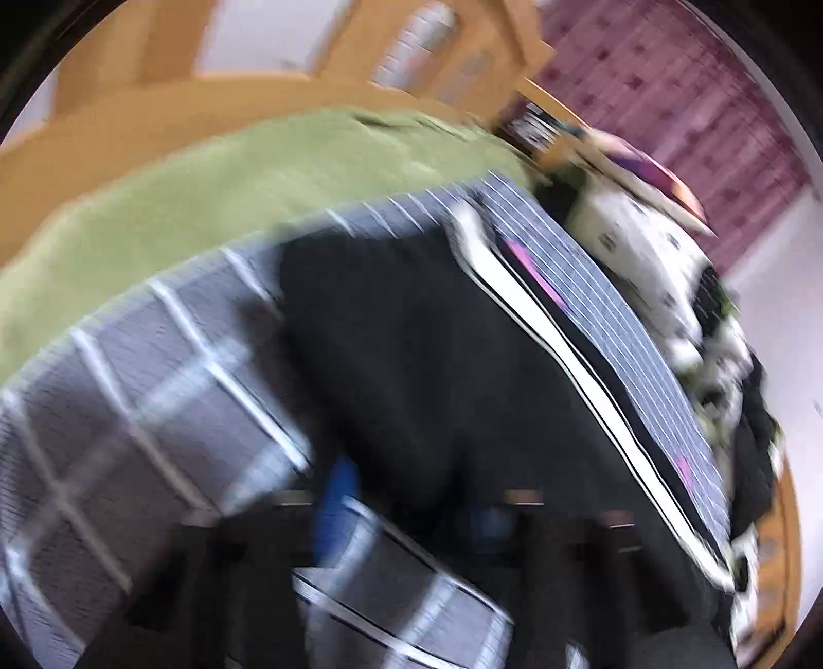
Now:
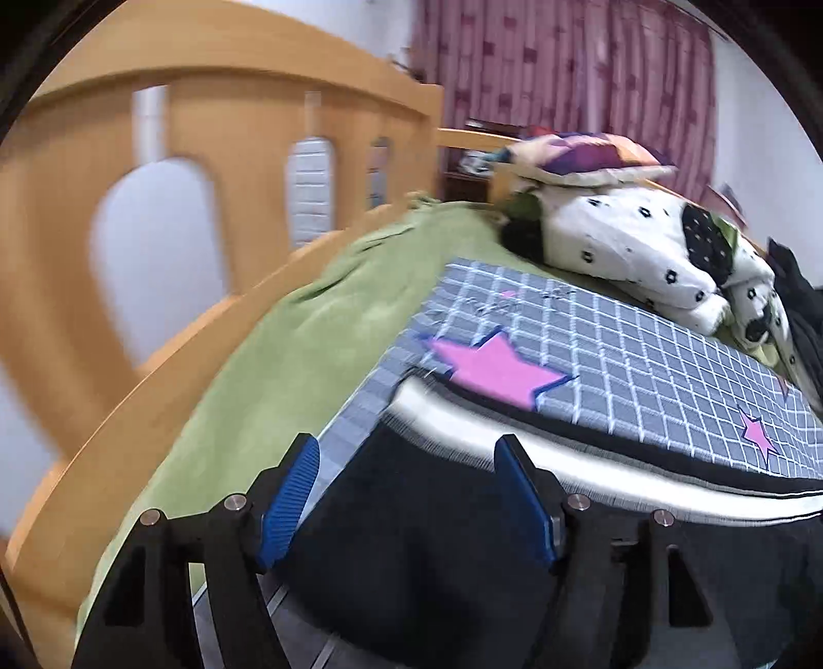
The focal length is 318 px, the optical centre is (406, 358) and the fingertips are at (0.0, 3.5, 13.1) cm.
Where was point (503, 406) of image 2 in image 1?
[531, 282]
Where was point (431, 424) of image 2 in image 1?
[471, 254]
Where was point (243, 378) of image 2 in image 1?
[284, 139]
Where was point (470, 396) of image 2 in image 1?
[510, 258]
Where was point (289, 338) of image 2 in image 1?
[340, 137]
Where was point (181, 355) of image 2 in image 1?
[233, 87]
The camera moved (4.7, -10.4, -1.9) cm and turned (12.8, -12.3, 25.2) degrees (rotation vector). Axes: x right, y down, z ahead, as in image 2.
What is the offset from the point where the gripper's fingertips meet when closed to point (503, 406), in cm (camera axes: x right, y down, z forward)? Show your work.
Match in image 1: (531, 282)
Lens distortion: too large to triangulate
Estimated depth ≈ 26.2 cm
Right of the camera ≈ 8.3 cm
Down from the camera ≈ 4.1 cm
From the fingertips = (right, down, depth) - fingertips = (8.3, 4.1, 26.2) - (0.0, 3.5, 13.1) = (8.3, 0.6, 13.1) cm
Between the fingers? no
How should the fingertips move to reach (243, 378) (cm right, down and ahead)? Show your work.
Match in image 1: (284, 139)
Lens distortion: too large to triangulate
Estimated depth ≈ 28.5 cm
Right of the camera ≈ -16.2 cm
Down from the camera ≈ 2.0 cm
From the fingertips = (right, down, depth) - fingertips = (-16.2, 2.0, 28.5) - (0.0, 3.5, 13.1) = (-16.2, -1.5, 15.4) cm
Between the fingers? no
